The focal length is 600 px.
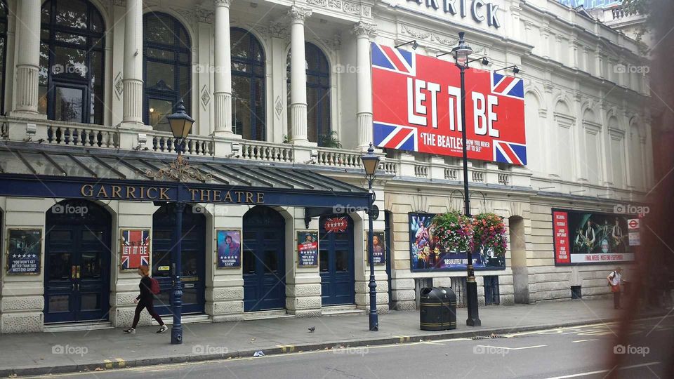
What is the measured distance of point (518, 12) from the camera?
3503cm

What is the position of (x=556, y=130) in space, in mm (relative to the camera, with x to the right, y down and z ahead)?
(13404, -3581, 36938)

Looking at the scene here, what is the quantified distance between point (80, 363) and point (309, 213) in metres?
12.3

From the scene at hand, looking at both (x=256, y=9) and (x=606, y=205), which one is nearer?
(x=606, y=205)

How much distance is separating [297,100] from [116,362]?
14.6 metres

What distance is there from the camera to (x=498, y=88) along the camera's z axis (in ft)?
109

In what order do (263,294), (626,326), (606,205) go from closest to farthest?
1. (626,326)
2. (606,205)
3. (263,294)

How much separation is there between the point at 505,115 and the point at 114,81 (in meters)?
20.6

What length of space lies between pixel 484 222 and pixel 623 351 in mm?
20016

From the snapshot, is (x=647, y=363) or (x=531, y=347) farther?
(x=531, y=347)

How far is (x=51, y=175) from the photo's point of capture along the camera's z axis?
1576 cm

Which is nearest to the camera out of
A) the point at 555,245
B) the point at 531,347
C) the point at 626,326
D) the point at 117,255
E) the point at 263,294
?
the point at 626,326

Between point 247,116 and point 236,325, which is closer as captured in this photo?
point 236,325

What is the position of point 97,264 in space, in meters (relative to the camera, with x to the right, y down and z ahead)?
(-8.06, 2.52, 20.39)

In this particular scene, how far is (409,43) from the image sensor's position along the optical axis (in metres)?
28.9

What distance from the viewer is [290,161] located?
24.8 m

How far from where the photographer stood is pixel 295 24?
1002 inches

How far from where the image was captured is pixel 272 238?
24344 millimetres

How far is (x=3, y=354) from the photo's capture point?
561 inches

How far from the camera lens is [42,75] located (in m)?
21.5

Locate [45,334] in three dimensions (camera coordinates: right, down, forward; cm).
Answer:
(-865, 431, 1797)

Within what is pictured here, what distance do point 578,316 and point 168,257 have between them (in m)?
15.7

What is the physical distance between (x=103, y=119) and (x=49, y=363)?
38.3ft
